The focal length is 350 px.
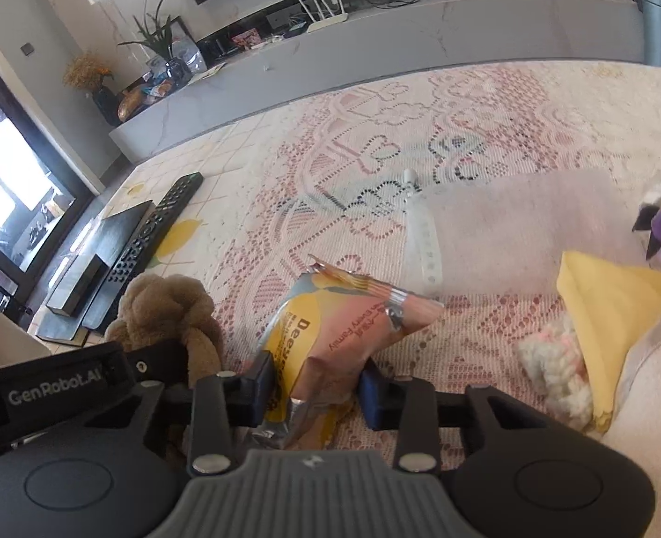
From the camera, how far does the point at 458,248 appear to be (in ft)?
0.62

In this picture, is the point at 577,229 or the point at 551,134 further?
the point at 551,134

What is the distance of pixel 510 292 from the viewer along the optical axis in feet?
0.54

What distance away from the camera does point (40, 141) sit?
62.50 inches

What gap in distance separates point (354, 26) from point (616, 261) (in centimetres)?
146.1

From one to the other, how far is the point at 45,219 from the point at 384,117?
314.3 centimetres

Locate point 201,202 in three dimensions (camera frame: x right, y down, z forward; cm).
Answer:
(-13.9, -7.3, 36.0)

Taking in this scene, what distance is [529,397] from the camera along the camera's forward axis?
0.13 meters

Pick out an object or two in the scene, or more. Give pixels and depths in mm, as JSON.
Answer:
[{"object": "translucent zip pouch", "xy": [509, 230], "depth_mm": 185}]

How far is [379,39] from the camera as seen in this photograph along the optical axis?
1.23 metres

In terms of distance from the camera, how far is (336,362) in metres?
0.11

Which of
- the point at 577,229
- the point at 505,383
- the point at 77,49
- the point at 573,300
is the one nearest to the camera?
the point at 573,300

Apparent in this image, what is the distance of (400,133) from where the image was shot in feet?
0.97

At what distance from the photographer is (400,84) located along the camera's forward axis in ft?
1.20

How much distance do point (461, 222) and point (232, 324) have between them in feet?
0.53

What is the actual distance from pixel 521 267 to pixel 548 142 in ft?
0.43

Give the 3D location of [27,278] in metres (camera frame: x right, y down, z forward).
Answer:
(-1.919, 0.042, 1.609)
